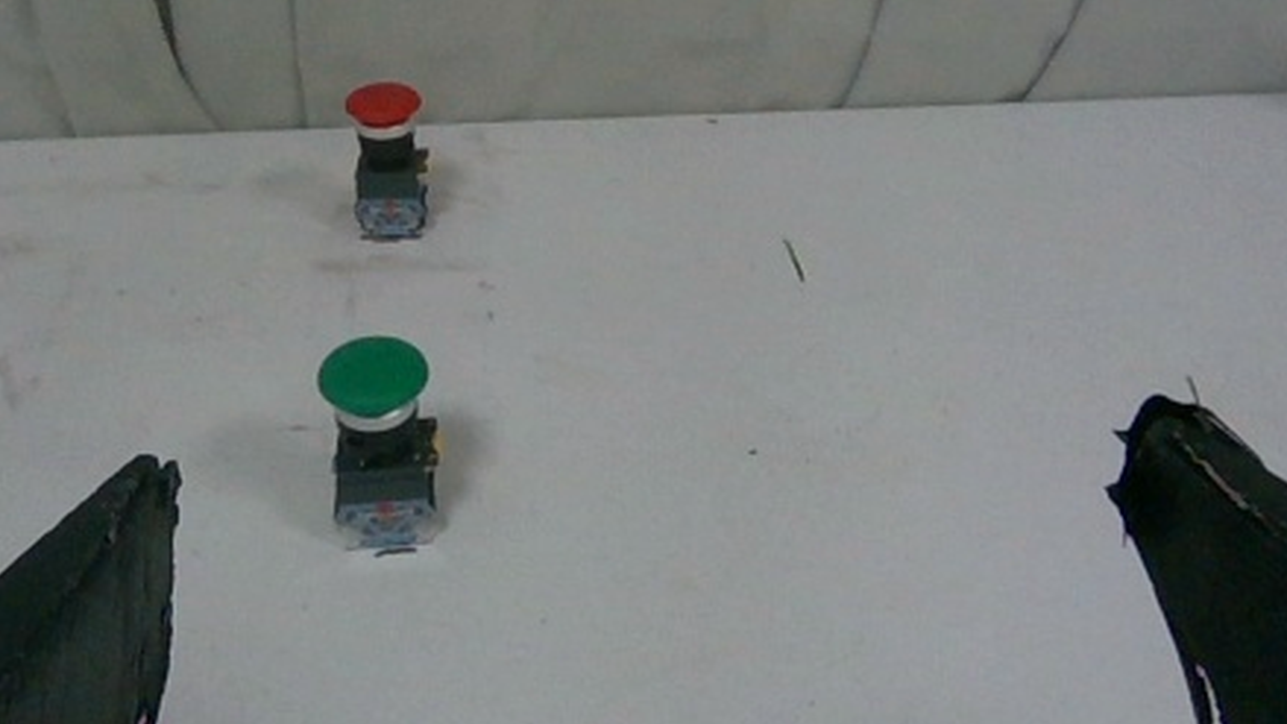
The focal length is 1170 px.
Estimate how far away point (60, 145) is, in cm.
70.8
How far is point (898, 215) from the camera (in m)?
0.629
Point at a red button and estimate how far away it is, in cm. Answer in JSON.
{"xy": [382, 104], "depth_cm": 58.6}
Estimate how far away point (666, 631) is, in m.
0.403
